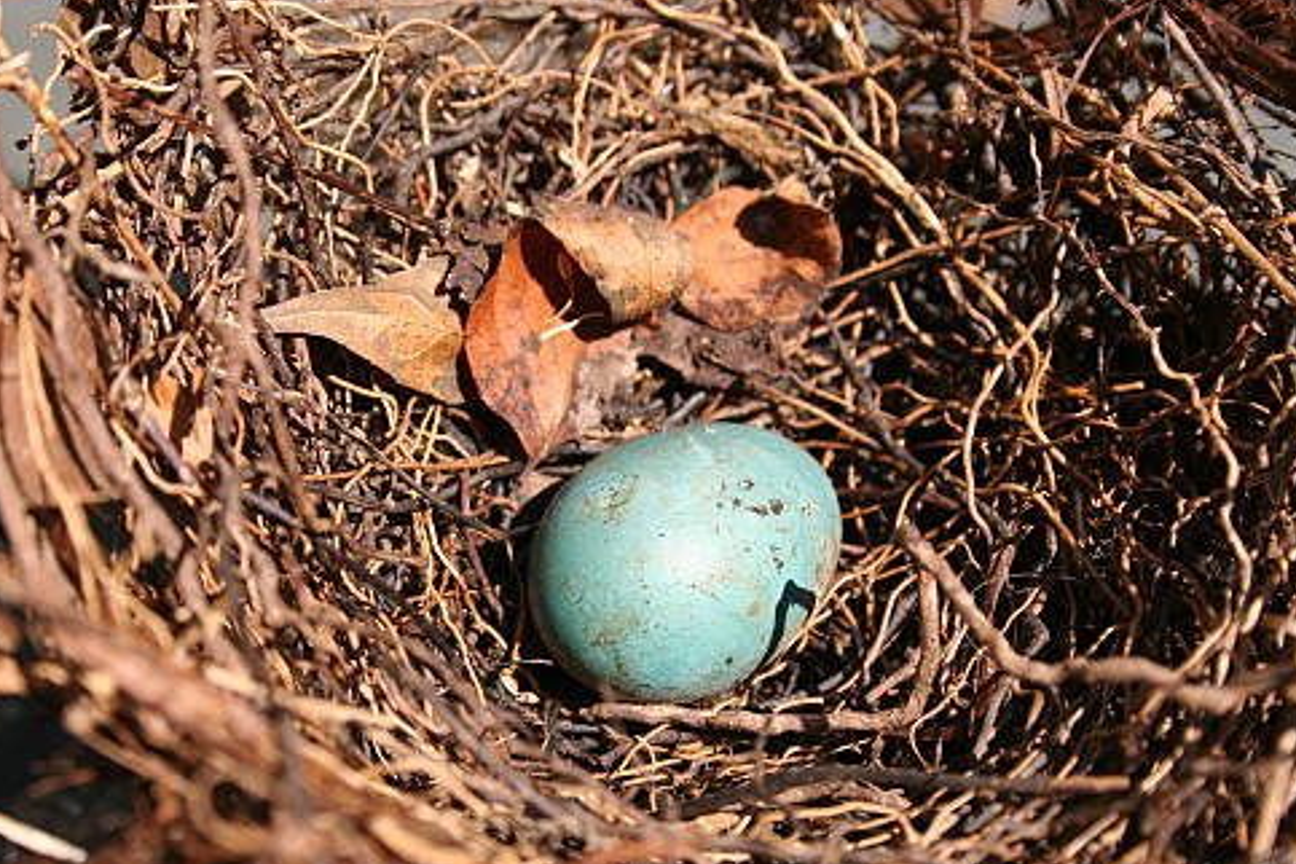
The dry leaf at column 564, row 309 is at a depth of 21 centimetres.
Seen from the camera, the blue egg at column 682, row 562 lies at a depth of 19 centimetres.
From where the picture was taken, pixel column 835, row 393 is about 22 centimetres away.
